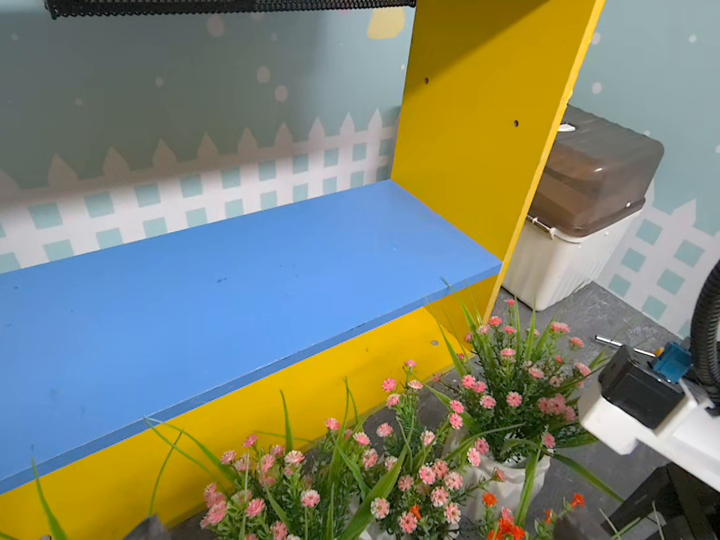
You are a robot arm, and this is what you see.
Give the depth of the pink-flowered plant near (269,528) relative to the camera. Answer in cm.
The depth is 22.2 centimeters.
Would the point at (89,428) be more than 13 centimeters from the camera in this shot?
Yep
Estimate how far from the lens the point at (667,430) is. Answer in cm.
It's about 21.3 centimeters away.
